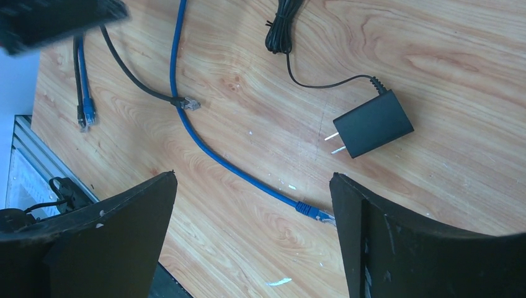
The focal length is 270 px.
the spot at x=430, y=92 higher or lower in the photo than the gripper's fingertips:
Higher.
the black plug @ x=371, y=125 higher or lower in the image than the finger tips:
Higher.
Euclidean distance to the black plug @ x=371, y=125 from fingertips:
106 mm.
